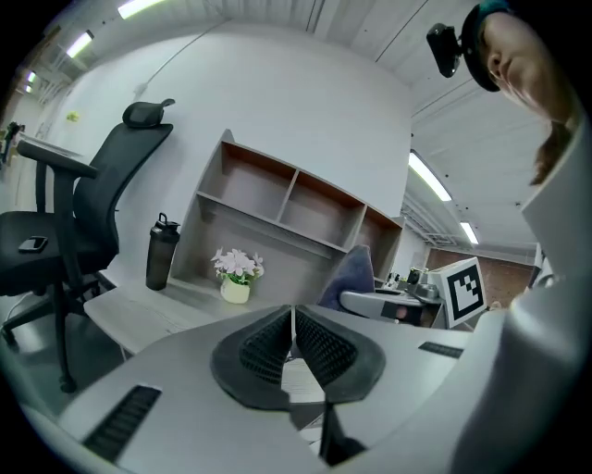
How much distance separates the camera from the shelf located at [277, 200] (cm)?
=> about 59.8 cm
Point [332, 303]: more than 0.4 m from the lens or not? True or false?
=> false
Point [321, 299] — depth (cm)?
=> about 18.6 cm
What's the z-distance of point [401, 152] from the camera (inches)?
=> about 27.7 in
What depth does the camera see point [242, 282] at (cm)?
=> about 49.1 cm
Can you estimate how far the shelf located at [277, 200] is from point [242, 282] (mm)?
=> about 368 mm
